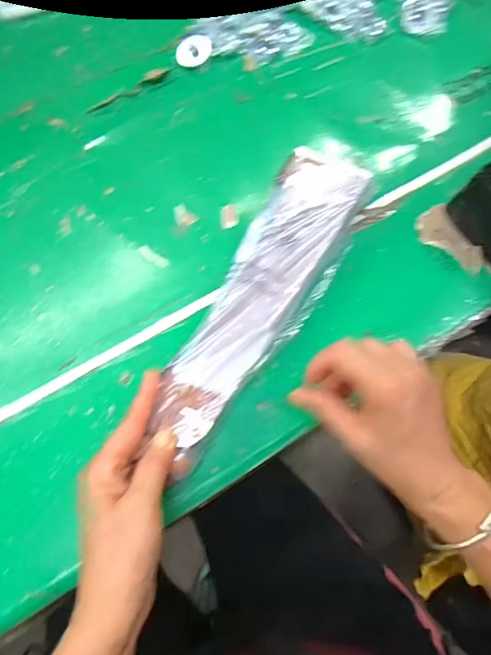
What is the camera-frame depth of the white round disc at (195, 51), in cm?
54.1
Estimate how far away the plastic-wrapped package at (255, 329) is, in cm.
41.1
